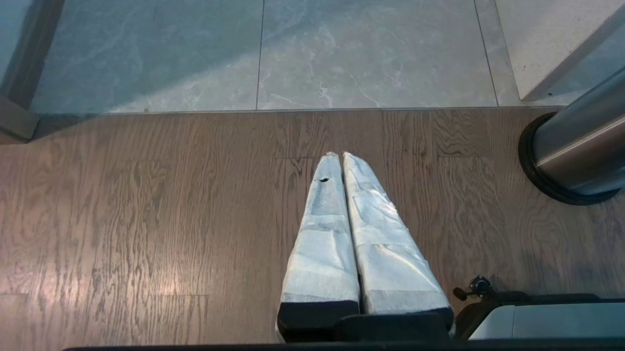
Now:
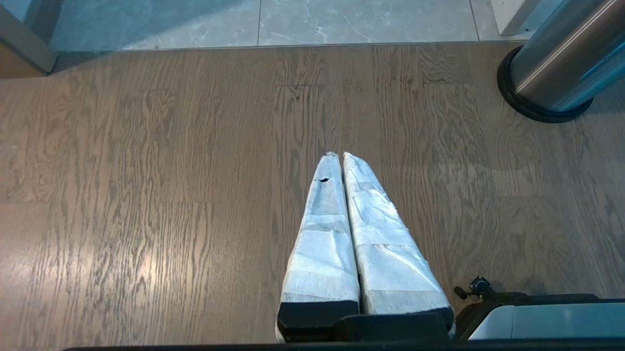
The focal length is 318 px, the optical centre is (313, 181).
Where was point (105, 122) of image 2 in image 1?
[89, 199]
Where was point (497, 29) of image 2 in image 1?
[518, 93]
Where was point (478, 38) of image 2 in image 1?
[497, 103]
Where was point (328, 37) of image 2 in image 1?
[333, 101]
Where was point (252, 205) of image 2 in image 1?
[249, 301]
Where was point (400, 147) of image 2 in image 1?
[413, 233]
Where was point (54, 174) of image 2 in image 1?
[32, 260]
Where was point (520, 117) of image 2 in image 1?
[544, 197]
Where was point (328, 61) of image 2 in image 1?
[333, 128]
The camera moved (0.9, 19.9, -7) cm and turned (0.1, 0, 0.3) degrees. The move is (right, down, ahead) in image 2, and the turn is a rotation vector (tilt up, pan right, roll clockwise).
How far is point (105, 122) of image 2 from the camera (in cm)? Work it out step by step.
Match in image 1: (89, 199)
Lens distortion: small
With the camera's turn undone = (89, 199) rotated by (-0.1, 0, -0.3) degrees = (89, 201)
Shift in y = 201 - 122 = 79 px
Pixels from centre = 201 - 181 = 20 px
Depth = (focal length × move down - pixels from centre × move ahead) / shift = (318 × 19.9 - 20 × (-7)) / 79 = (6328.2 - (-140)) / 79 = 6468.2 / 79 = 81.9 cm
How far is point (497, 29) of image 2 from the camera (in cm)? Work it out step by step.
Match in image 1: (518, 93)
Lens distortion: small
With the camera's turn undone = (518, 93) rotated by (-0.1, 0, -0.3) degrees = (517, 93)
Shift in y = 93 - 29 = 64 px
Pixels from centre = 93 - 181 = -88 px
Depth = (focal length × move down - pixels from centre × move ahead) / shift = (318 × 19.9 - (-88) × (-7)) / 64 = (6328.2 - 616) / 64 = 5712.2 / 64 = 89.3 cm
